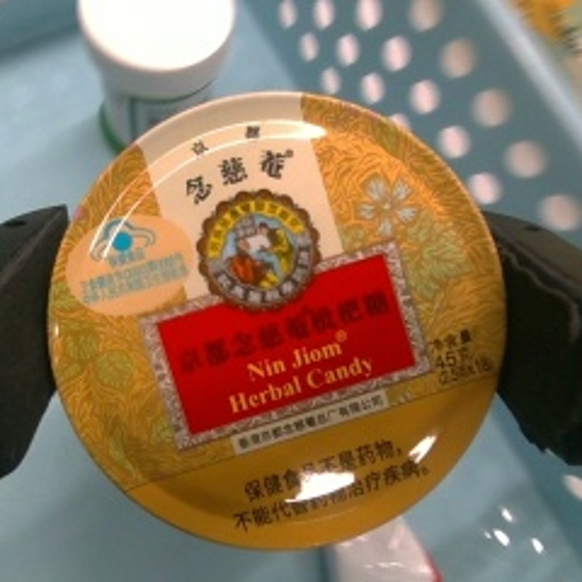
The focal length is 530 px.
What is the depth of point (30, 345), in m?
0.08
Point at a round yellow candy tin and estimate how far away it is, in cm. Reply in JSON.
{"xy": [277, 299], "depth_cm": 7.1}
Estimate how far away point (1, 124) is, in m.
0.18
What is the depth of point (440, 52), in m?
0.13
